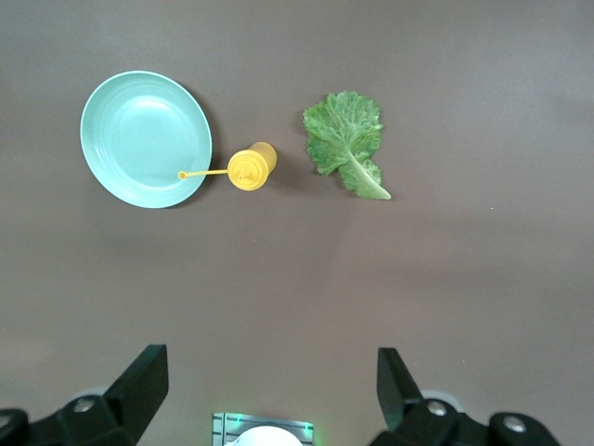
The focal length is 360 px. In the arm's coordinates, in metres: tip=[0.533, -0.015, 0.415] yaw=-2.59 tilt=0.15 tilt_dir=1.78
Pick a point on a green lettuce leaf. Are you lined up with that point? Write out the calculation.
Green lettuce leaf: at (343, 125)
Spot straight below the gripper: (303, 195)
Gap right in the image ≈ 0.061 m
Gap up in the image ≈ 0.106 m
Image right, in the arm's axes = (cos(yaw), sin(yaw)) = (cos(-2.59), sin(-2.59)) = (-0.852, -0.524)
Image up, in the arm's axes = (-sin(yaw), cos(yaw)) = (0.524, -0.852)
Move = gap right × image right + gap up × image up = 0.061 × (-0.852, -0.524) + 0.106 × (0.524, -0.852) = (0.004, -0.122) m
Target = tip + move = (0.533, -0.015) + (0.004, -0.122) = (0.537, -0.137) m
Length of the move = √(0.004² + (-0.122)²) = 0.122 m
Lined up (within 0.02 m)? 0.122 ≥ 0.02, so no
